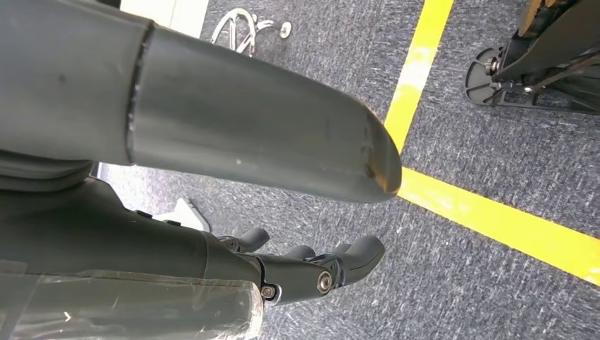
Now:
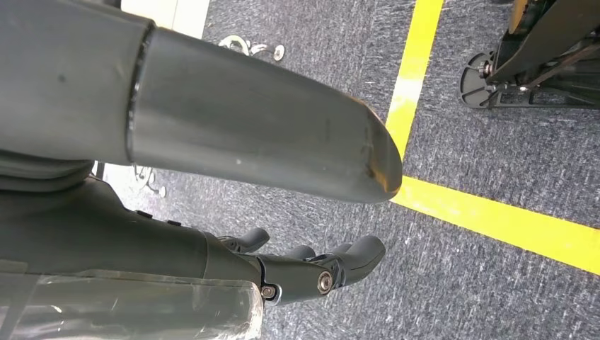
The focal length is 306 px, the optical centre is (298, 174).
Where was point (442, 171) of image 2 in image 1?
[439, 165]
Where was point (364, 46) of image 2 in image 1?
[373, 30]
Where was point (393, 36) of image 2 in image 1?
[403, 22]
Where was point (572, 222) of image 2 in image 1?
[559, 225]
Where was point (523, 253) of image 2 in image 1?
[510, 250]
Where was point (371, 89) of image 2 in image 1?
[376, 76]
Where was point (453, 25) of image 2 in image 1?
[465, 16]
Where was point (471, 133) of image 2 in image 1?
[472, 129]
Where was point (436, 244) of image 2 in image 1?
[427, 235]
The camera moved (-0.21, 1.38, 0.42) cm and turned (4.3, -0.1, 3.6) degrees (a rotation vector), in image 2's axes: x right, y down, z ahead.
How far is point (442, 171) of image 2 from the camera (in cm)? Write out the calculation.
Match in image 1: (439, 165)
Lens distortion: small
Corrected for the turn = (439, 165) rotated by (-4.3, 0.1, -3.6) degrees = (439, 179)
Shift in y = 179 − 171 = 8 px, too small to triangulate
Depth ≈ 56.3 cm
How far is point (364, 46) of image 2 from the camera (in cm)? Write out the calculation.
Match in image 1: (373, 30)
Lens distortion: small
Corrected for the turn = (373, 30) rotated by (-4.3, 0.1, -3.6) degrees = (363, 53)
Shift in y = 53 − 46 = 7 px, too small to triangulate
Depth ≈ 71.8 cm
